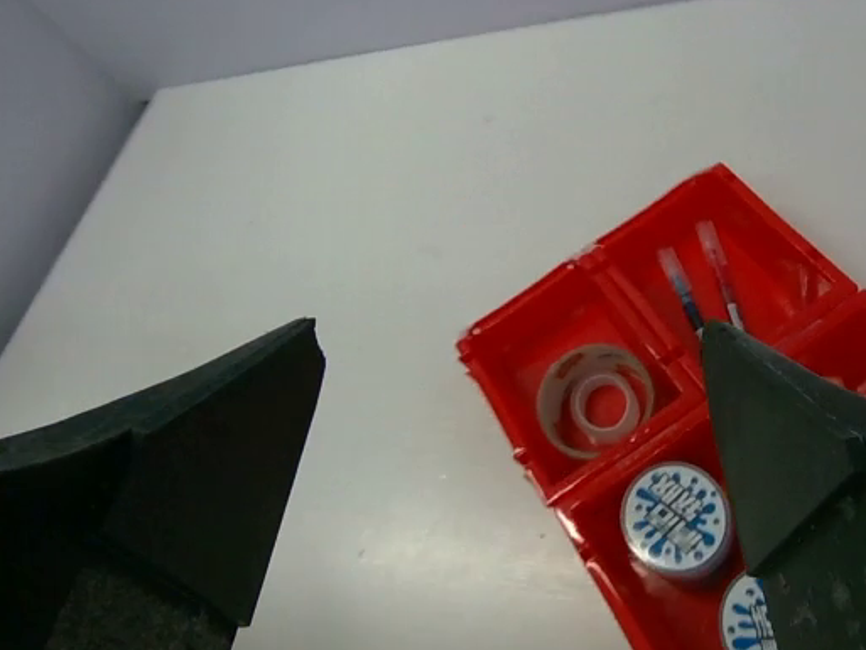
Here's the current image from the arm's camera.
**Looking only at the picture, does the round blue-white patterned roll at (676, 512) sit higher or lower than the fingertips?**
The round blue-white patterned roll at (676, 512) is lower in the picture.

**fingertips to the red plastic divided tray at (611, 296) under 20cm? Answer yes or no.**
no

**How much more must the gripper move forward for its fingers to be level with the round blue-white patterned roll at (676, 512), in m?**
The forward offset of the round blue-white patterned roll at (676, 512) from the gripper's fingertips along the gripper's pointing direction is 0.050m.

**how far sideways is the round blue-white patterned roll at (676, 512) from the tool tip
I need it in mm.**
The arm's lateral step to align the jaws with the round blue-white patterned roll at (676, 512) is 88mm to the right.

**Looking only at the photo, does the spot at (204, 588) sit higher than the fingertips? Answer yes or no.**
No.

